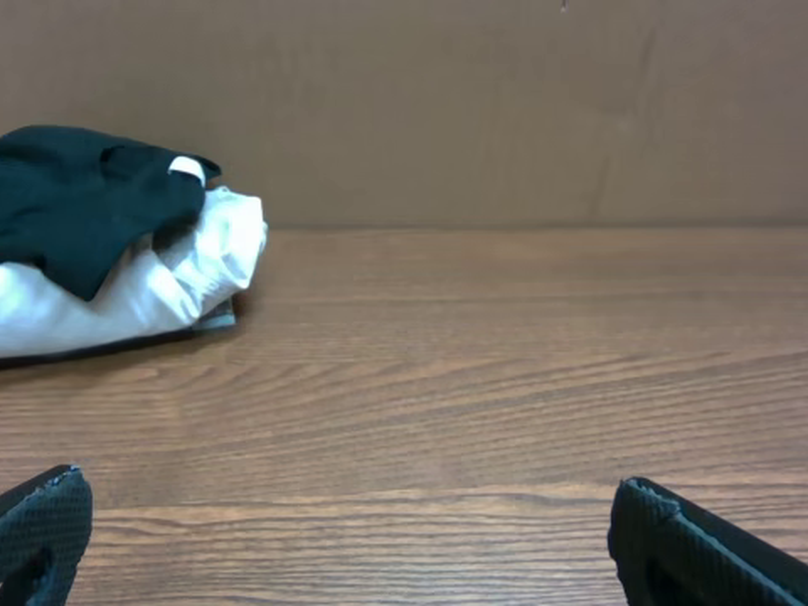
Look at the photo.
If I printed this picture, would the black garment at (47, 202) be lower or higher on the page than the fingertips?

higher

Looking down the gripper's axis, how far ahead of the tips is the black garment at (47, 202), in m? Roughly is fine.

0.31

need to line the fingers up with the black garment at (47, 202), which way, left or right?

left

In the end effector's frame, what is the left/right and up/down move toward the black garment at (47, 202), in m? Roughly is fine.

0.22 to the left / 0.03 down

